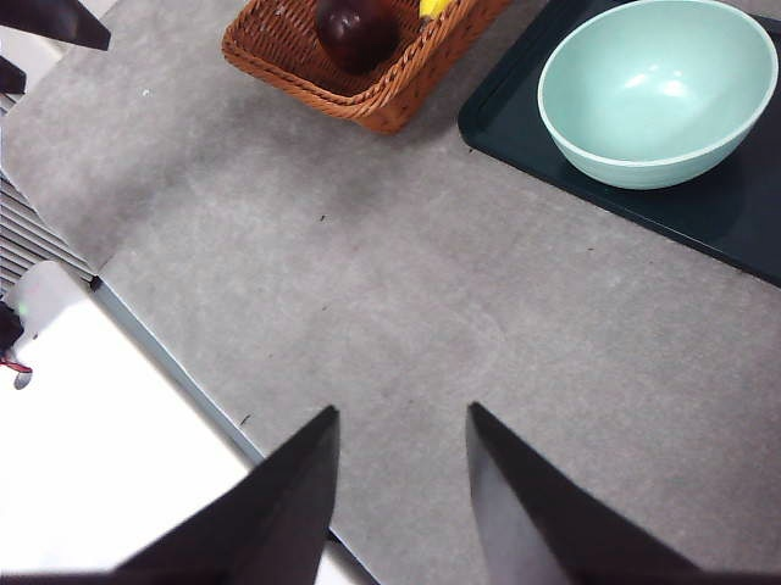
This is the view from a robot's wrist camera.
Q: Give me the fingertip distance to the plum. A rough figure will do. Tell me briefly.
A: roughly 39 centimeters
